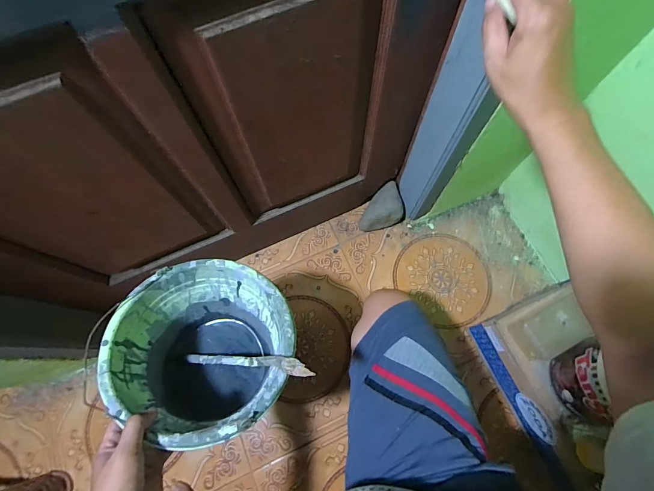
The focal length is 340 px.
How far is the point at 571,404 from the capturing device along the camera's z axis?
595 mm

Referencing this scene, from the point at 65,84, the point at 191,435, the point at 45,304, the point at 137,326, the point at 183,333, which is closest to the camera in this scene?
the point at 65,84

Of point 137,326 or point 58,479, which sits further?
point 58,479

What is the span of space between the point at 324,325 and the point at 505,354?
0.404 m

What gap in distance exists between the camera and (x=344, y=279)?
2.876 feet

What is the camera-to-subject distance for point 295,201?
0.744 meters

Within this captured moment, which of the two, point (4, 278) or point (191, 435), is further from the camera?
point (4, 278)

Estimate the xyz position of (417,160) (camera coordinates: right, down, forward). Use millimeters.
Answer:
(194, -183, 722)

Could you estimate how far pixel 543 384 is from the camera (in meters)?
0.632

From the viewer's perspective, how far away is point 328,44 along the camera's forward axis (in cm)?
42.6

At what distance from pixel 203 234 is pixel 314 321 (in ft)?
1.108

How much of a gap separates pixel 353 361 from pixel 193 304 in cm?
29.6

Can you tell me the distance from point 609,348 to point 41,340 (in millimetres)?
938

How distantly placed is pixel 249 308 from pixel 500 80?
0.466 m

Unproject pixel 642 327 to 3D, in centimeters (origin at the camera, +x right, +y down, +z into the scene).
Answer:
(27.2, 7.1, 29.0)

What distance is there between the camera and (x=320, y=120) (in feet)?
1.813

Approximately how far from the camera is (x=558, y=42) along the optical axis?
0.930 feet

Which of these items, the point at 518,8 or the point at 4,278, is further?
the point at 4,278

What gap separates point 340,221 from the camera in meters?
0.928

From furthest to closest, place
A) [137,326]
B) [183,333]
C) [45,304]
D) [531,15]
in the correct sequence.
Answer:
[45,304] > [183,333] > [137,326] > [531,15]

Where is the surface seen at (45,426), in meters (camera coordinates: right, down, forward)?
(-0.647, 0.415, 0.771)

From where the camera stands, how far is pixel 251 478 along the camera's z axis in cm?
73.9

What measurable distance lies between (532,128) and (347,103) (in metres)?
0.297
